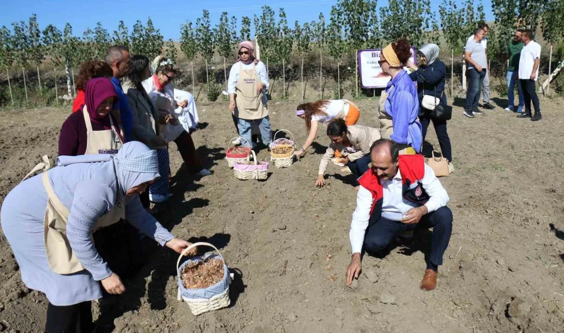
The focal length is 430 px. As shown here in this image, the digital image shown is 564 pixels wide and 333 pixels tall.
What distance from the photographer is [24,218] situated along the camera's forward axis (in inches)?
102

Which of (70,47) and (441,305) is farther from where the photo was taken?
(70,47)

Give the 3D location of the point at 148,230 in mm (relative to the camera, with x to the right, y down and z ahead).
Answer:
(-992, 476, 3168)

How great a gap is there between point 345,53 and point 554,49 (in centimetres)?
701

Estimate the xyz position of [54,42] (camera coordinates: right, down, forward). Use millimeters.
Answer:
(-8323, -4522, 15523)

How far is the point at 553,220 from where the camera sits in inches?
182

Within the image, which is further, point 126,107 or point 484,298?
point 126,107

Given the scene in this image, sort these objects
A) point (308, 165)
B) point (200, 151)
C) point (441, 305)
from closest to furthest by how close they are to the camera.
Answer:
point (441, 305) → point (308, 165) → point (200, 151)

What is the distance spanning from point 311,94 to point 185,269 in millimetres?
13045

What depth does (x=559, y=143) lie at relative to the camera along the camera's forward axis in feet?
24.7

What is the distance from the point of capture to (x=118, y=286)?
2.75 m

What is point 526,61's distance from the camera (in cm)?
880

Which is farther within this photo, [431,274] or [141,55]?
[141,55]

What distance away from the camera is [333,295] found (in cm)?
355

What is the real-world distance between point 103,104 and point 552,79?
44.0 ft

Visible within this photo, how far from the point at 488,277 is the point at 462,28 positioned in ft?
35.5

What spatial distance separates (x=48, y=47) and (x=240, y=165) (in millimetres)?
13185

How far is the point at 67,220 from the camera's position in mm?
2592

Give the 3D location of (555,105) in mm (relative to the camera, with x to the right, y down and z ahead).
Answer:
(6729, -1510, 10477)

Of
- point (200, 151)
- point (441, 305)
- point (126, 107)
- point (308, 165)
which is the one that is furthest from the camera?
point (200, 151)

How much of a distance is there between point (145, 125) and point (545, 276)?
4.16 m

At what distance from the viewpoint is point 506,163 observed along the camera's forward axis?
6.61 meters

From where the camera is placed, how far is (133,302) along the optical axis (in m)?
3.75
